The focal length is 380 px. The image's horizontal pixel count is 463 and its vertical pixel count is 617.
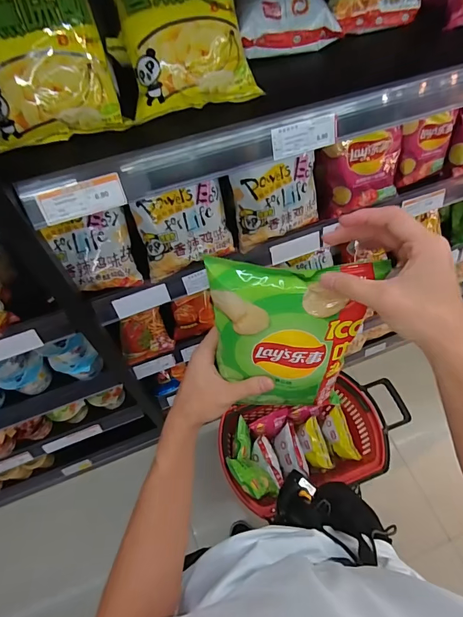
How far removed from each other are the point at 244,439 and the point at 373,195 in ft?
2.522

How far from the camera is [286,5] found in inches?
20.94

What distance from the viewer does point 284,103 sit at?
2.036 feet

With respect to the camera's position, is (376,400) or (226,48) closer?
(226,48)

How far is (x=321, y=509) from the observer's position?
0.569 m

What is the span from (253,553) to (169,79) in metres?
0.585

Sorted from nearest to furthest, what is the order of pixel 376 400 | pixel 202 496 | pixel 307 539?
pixel 307 539, pixel 376 400, pixel 202 496

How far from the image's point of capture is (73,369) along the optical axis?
2.601 ft

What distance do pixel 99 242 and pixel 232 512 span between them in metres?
1.306

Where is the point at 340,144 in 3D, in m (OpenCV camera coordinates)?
(0.173, -0.262, 0.613)

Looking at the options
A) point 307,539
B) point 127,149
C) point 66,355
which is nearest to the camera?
point 307,539

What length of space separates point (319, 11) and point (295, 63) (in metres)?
0.068

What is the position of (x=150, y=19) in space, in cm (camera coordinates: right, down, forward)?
(-9.3, -33.3, 44.2)

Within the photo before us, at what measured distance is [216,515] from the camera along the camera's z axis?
152.5 cm

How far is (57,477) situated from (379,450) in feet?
3.350

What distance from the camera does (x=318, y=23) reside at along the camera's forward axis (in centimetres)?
54.1

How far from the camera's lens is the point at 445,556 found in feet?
3.833

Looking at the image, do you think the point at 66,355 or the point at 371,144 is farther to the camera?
the point at 66,355

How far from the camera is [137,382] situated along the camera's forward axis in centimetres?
90.0

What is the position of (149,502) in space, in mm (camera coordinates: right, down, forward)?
(-89, 212, 419)

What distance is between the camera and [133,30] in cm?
44.7

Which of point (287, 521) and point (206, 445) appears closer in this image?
point (287, 521)

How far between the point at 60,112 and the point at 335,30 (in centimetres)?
39.9
